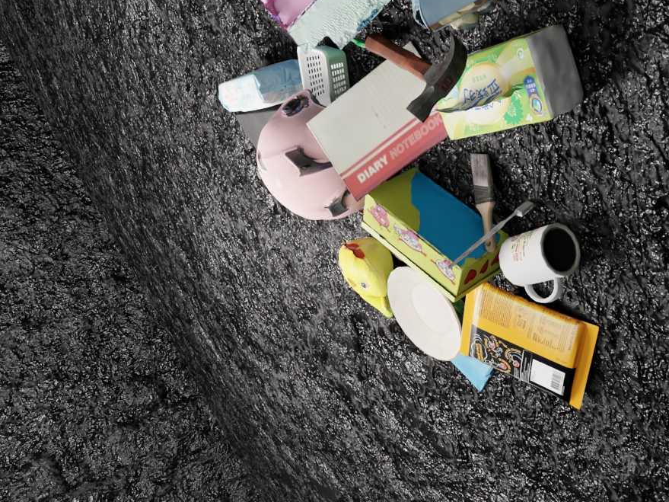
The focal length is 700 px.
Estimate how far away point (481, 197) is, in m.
1.029
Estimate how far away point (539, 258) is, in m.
0.950
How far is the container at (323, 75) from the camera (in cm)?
120.8
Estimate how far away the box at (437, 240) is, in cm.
110.8
